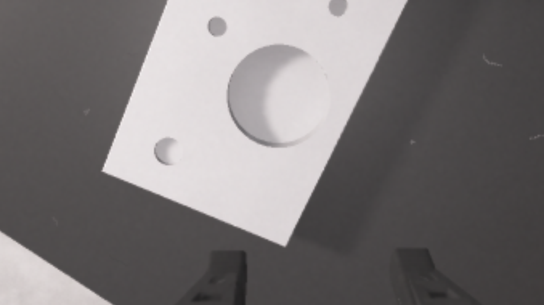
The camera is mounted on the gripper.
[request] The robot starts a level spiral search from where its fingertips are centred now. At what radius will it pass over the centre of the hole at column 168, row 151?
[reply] 6.1 cm.
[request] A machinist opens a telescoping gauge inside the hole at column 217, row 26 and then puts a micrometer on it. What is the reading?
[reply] 0.9 cm.
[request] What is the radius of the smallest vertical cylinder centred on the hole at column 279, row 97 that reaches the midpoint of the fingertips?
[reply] 2.5 cm.
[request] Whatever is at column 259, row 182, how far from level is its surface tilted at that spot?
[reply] 0°.
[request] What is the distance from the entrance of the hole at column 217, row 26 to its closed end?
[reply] 0.5 cm.
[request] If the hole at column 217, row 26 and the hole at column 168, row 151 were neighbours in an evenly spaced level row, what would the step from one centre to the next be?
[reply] 6.3 cm.
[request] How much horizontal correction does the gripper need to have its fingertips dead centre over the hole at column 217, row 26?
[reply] 6.6 cm.
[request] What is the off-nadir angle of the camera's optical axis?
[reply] 15°.
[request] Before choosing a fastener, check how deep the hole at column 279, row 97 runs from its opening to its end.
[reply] 1.0 cm.
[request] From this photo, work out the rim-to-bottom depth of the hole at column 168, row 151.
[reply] 0.4 cm.
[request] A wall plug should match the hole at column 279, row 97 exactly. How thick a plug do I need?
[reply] 4.9 cm.
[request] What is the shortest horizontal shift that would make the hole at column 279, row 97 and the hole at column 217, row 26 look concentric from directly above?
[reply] 4.2 cm.
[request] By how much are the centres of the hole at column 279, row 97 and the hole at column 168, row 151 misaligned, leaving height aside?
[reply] 5.9 cm.
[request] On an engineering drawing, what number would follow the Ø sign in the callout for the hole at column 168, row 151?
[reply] 1.4 cm.
